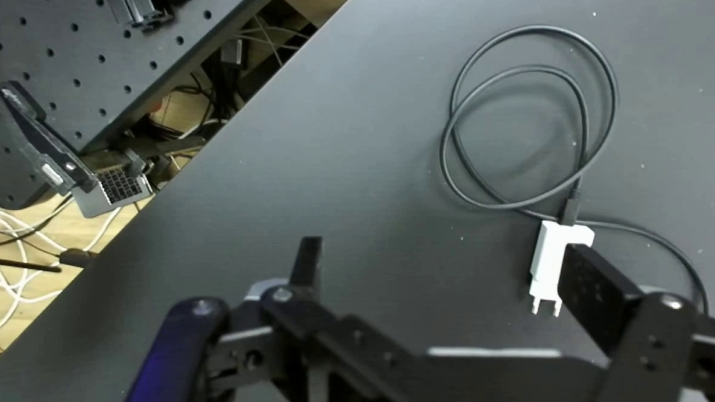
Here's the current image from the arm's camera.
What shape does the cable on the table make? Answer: It is coiled into rough, overlapping round loops.
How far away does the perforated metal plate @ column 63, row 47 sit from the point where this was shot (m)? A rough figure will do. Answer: 0.37
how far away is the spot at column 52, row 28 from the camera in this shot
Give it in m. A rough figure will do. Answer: 0.36
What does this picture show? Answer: A black gripper reaches over a dark grey table where a white power plug with a coiled grey cable lies, with a panel full of holes and some loose wires off to the side.
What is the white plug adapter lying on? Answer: A dark grey tabletop
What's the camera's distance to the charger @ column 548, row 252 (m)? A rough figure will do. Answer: 0.37
